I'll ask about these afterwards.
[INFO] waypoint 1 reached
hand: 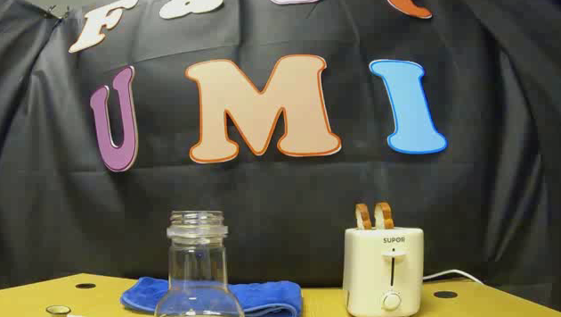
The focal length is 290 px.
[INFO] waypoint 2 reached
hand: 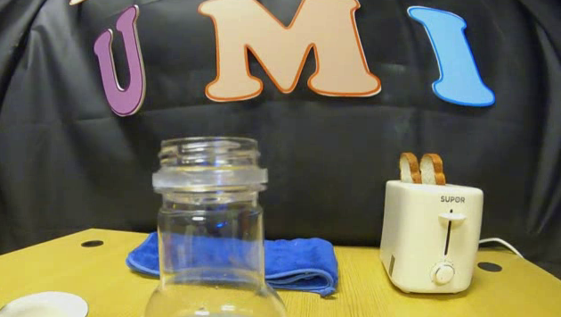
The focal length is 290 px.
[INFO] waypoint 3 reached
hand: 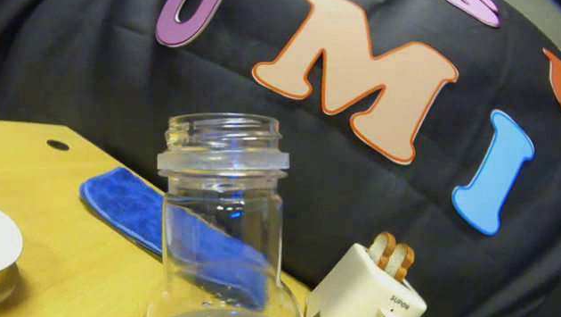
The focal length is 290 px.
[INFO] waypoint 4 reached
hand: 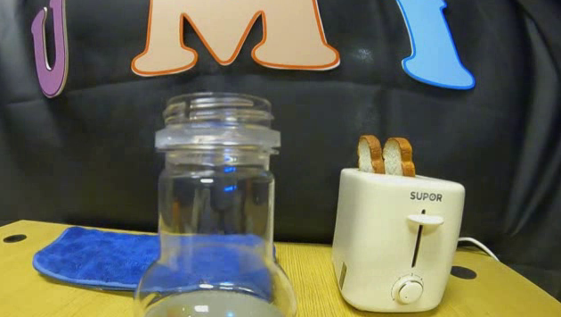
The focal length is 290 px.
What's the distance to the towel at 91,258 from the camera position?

~10.4 inches

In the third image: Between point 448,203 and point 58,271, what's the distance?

~23.0 inches

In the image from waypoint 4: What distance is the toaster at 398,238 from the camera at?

~8.8 inches

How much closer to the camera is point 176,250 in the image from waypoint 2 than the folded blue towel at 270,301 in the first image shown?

11.3 inches

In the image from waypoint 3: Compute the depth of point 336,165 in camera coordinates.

~19.0 inches

